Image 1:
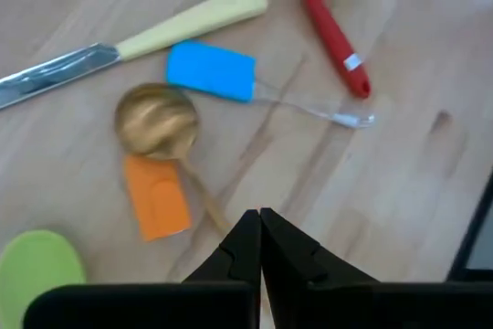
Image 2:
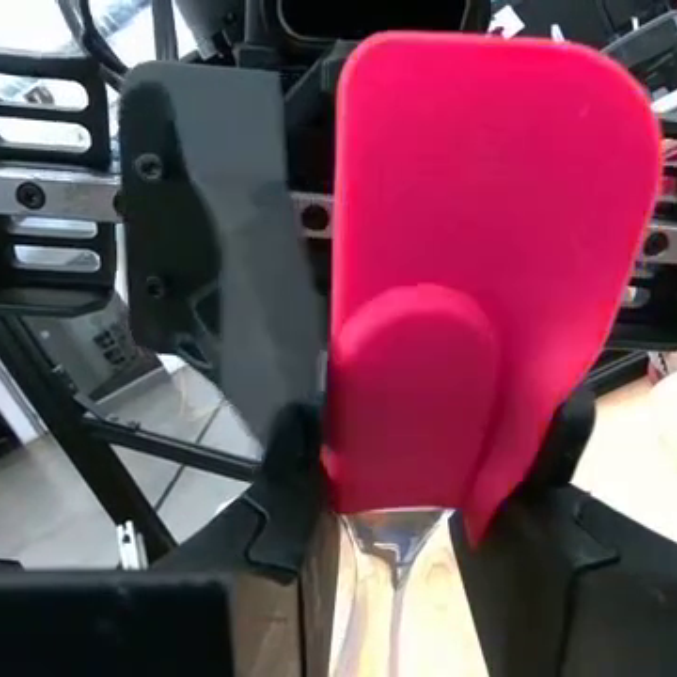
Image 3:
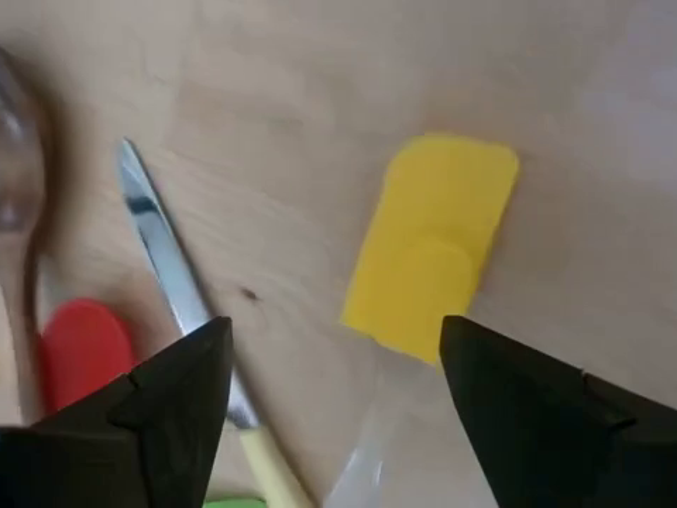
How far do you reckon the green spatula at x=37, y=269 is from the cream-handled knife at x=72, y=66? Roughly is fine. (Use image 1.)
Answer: 5 inches
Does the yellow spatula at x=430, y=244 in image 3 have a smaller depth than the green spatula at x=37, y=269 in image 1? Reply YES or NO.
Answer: YES
